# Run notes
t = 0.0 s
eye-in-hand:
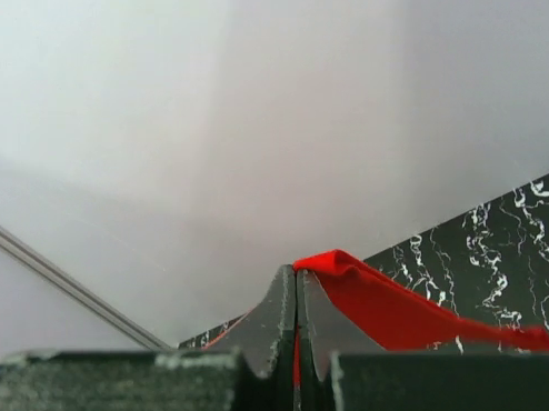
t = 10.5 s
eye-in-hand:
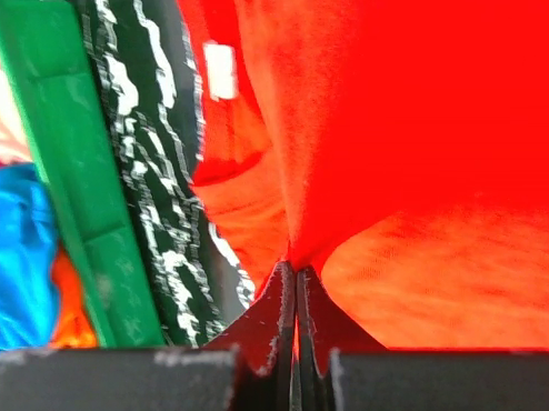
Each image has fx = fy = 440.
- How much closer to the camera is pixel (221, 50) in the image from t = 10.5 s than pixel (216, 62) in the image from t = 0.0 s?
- 51.9 cm.
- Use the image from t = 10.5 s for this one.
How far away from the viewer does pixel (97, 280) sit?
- Approx. 35.6 cm.
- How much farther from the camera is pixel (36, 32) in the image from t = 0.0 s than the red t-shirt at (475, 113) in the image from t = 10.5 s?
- 57.2 cm.
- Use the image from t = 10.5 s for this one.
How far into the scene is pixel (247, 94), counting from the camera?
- Approx. 22.8 cm.
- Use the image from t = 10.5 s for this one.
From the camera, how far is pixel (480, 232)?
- Approx. 17.3 cm.
